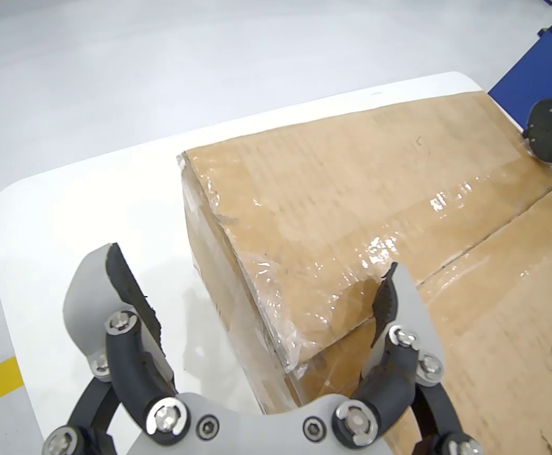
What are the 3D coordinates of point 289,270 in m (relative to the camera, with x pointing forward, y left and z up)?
(0.114, -0.006, -0.019)

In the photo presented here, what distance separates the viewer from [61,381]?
184 millimetres

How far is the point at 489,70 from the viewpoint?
2.475 metres

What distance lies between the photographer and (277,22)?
1910 millimetres

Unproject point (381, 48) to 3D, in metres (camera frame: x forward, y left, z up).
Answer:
(2.092, -0.824, 1.401)

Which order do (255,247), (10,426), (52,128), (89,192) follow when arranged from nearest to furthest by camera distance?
(255,247), (89,192), (10,426), (52,128)

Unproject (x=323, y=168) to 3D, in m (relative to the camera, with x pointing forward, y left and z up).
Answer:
(0.151, -0.027, 0.033)

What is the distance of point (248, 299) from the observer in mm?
107

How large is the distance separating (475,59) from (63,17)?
133.23 inches

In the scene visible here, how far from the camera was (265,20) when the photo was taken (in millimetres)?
1892

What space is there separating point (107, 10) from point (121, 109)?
970 mm

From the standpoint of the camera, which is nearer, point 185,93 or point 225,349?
point 225,349

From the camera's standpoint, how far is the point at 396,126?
192 millimetres

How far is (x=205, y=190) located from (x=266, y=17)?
2.351m

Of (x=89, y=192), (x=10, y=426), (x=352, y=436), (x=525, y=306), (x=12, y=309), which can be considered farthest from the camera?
(x=10, y=426)

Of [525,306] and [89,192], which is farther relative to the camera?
[89,192]

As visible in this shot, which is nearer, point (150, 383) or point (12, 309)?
point (150, 383)

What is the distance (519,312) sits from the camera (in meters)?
0.138

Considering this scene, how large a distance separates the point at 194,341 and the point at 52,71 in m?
1.735

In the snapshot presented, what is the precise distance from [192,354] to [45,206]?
0.228 m

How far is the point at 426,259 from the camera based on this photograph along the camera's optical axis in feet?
0.461

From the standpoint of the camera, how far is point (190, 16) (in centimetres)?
171.2

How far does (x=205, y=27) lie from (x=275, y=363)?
7.007ft
